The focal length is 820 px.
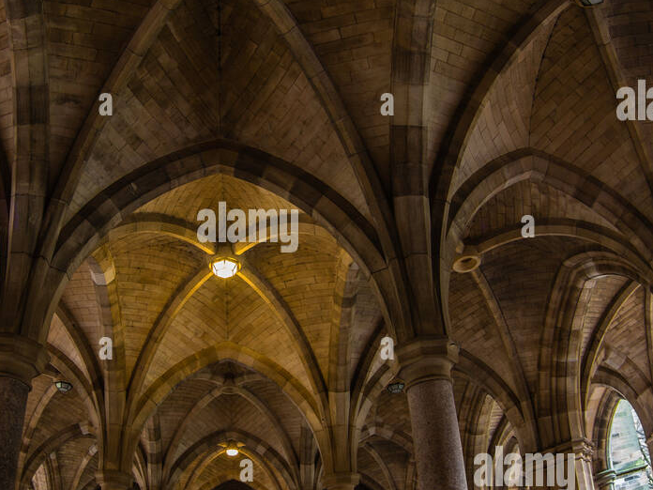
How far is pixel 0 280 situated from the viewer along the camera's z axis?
1199 centimetres

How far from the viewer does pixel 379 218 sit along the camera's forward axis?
13.4 meters

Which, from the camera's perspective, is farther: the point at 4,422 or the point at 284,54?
the point at 284,54

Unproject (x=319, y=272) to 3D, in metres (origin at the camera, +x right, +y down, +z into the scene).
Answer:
(-0.19, 0.67, 19.77)

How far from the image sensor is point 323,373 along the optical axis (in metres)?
20.3

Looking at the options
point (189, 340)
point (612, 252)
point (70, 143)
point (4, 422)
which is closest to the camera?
point (4, 422)

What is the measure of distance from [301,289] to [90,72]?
8427mm

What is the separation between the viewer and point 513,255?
20.0 metres

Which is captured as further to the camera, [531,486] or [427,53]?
[531,486]

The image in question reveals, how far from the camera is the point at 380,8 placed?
43.8 feet

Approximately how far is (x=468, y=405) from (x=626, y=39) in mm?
13735

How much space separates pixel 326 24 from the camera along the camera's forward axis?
13788mm

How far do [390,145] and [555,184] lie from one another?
372cm

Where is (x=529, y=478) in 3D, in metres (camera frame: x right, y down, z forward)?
(4.79, 5.54, 19.90)

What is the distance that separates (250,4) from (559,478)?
12.8 metres

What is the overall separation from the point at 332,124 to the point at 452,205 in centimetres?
243

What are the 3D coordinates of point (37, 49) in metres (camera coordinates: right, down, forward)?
(-4.47, -3.03, 12.45)

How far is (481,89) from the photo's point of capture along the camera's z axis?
45.4ft

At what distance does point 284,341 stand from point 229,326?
1675 mm

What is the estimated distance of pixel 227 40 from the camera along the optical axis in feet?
48.7

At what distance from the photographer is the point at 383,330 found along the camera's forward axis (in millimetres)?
20956

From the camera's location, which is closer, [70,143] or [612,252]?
[70,143]

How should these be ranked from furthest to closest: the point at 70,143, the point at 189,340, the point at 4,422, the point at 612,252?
the point at 189,340 > the point at 612,252 > the point at 70,143 > the point at 4,422
